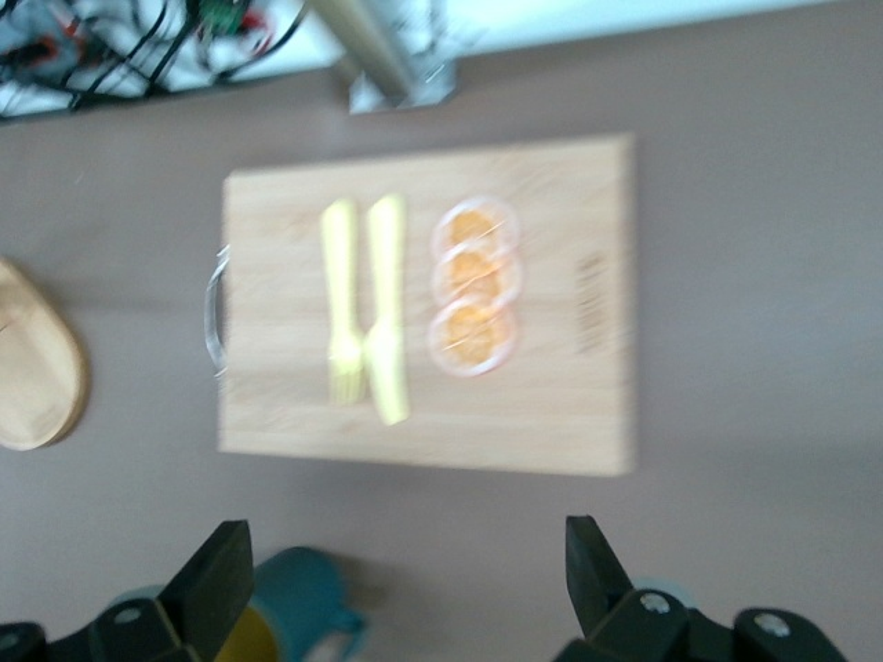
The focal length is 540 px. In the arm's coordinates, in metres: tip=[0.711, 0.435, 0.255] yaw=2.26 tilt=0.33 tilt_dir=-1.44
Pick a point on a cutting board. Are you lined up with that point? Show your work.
Cutting board: pixel (553, 413)
Where the gripper would land: (517, 431)
Error right in the image ≈ 0.026 m
Error up in the image ≈ 0.013 m
Image right, in the arm's axes = (cos(yaw), sin(yaw)) = (cos(2.26), sin(2.26)) = (-0.636, 0.772)
Image up, in the arm's axes = (-sin(yaw), cos(yaw)) = (-0.772, -0.636)
Move = error right × image right + error up × image up = 0.026 × (-0.636, 0.772) + 0.013 × (-0.772, -0.636) = (-0.027, 0.012) m
Goal = tip + move = (0.711, 0.435) + (-0.027, 0.012) = (0.684, 0.447) m
Distance to move = √((-0.027)² + 0.012²) = 0.030 m
Lined up (within 0.02 m)? 0.030 ≥ 0.02, so no
